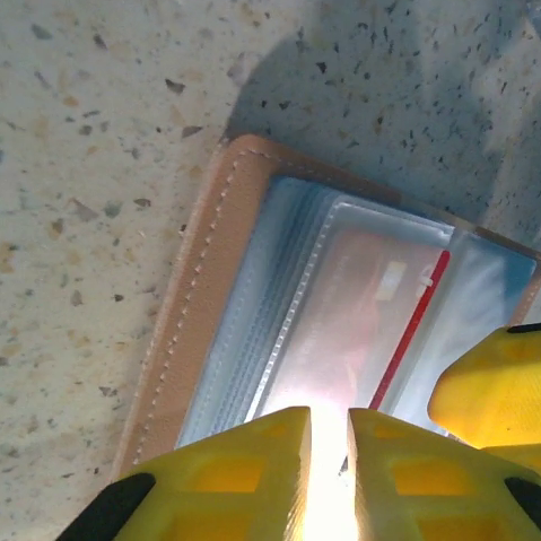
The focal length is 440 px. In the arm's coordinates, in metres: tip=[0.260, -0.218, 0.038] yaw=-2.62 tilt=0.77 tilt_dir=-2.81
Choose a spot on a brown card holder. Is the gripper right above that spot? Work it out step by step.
Brown card holder: at (244, 167)
Going straight down, the gripper lands at: (280, 386)
Offset right in the picture ≈ 0.003 m
Offset up in the picture ≈ 0.050 m
Picture right, in the arm's axes = (cos(yaw), sin(yaw)) = (cos(-2.62), sin(-2.62)) = (-0.867, -0.498)
Picture up, in the arm's axes = (-sin(yaw), cos(yaw)) = (0.498, -0.867)
Move = offset right · picture right + offset up · picture up = 0.003 · (-0.867, -0.498) + 0.050 · (0.498, -0.867) = (0.022, -0.045) m
Target = tip + move = (0.260, -0.218) + (0.022, -0.045) = (0.282, -0.263) m
Length of the move = √(0.022² + (-0.045)²) = 0.050 m
Lined up (within 0.02 m)? 0.050 ≥ 0.02, so no
